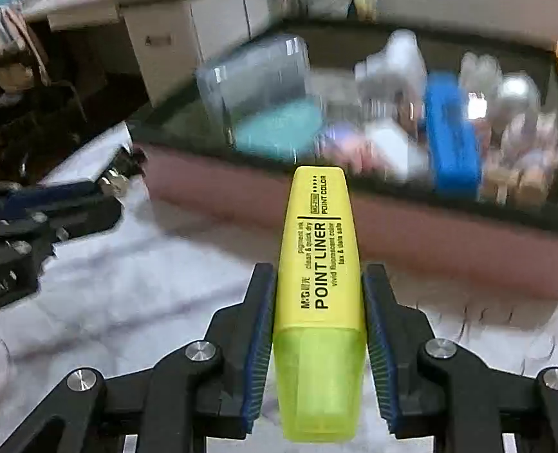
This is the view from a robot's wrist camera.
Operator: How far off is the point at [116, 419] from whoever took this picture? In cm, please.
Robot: 7.0
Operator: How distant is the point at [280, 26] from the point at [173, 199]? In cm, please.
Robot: 22.5
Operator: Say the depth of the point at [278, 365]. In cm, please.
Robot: 10.2
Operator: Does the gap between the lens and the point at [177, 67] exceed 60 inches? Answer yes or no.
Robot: no
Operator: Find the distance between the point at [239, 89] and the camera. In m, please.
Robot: 0.284
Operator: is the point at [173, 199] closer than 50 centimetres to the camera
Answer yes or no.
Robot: yes
